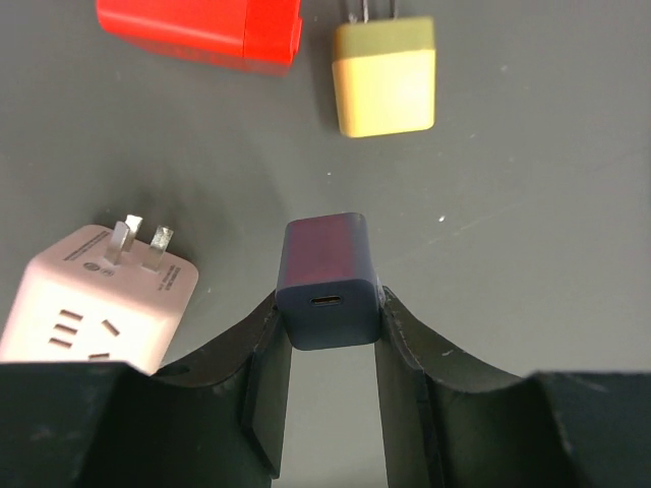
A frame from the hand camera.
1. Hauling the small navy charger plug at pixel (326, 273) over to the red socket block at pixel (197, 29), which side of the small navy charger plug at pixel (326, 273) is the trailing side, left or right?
right
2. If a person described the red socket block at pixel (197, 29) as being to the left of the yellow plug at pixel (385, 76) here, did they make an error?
no
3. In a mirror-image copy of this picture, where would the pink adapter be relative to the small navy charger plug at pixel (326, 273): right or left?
right
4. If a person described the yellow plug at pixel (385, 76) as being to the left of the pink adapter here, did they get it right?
no
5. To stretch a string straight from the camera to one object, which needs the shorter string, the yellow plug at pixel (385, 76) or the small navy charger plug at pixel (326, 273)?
the small navy charger plug
